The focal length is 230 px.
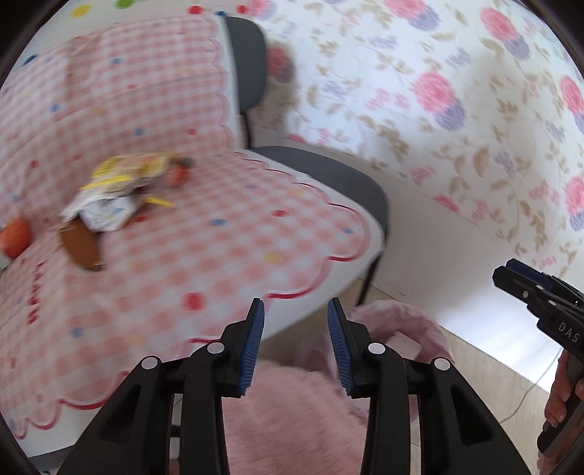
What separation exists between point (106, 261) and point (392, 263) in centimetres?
75.0

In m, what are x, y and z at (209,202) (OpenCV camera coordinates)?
(-0.110, -0.061, 0.274)

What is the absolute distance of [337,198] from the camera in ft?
1.002

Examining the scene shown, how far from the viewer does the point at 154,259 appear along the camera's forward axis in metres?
0.185

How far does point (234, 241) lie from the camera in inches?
8.78

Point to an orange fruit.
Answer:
(16, 238)

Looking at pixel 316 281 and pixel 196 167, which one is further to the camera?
pixel 196 167

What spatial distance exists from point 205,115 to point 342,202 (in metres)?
0.335

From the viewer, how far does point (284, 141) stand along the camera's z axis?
708 millimetres

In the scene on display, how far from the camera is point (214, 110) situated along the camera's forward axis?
15.11 inches

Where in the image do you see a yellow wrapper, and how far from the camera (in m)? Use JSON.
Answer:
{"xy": [128, 170], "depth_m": 0.199}

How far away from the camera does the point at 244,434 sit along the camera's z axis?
0.117m

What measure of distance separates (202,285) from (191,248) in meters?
0.049

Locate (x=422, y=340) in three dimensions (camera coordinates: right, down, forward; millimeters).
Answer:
(277, 197, 403)

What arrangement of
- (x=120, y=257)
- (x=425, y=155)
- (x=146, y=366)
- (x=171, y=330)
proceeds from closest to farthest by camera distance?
(x=146, y=366) → (x=171, y=330) → (x=120, y=257) → (x=425, y=155)

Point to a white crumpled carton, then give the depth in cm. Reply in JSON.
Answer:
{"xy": [104, 212], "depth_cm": 19.5}

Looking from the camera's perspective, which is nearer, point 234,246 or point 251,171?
point 234,246

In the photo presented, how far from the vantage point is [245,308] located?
17.8cm

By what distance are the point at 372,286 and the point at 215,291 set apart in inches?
29.05

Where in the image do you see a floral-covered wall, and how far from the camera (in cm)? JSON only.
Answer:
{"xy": [456, 110], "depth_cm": 35.2}

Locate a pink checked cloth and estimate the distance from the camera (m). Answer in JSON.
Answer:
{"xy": [204, 234], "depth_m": 0.225}

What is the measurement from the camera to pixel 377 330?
45.8 cm
